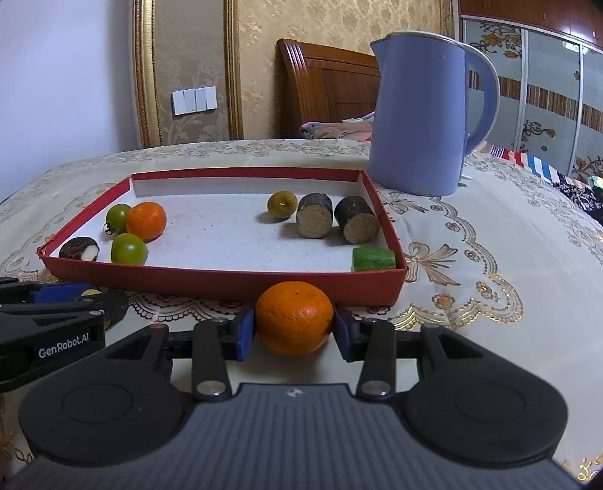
[request] Starting from the middle of the photo, should the arm slide left or right to touch the blue kettle? Return JSON.
[reply] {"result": "right"}
[request] If this photo were flipped vertically, top to bottom, would the orange at <294, 313> be on the right or left side of the blue kettle? Return JSON.
[reply] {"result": "left"}
[request] Sweeping your gaze up the frame from its lower edge, which would you notice first, the orange at <294, 313> or the dark cylindrical chunk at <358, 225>? Return JSON.
[reply] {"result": "the orange"}
[request] Would someone be mistaken to describe the dark cylindrical chunk as smaller than the blue kettle? Return JSON.
[reply] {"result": "no"}
[request] When packing a bag, which of the dark cylindrical chunk or the blue kettle is the less bulky item to fit in? Return JSON.
[reply] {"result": "the dark cylindrical chunk"}
[request] Which would a tape measure from the camera show a bigger reading for, the blue kettle or the orange at <294, 313>? Return JSON.
[reply] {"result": "the blue kettle"}
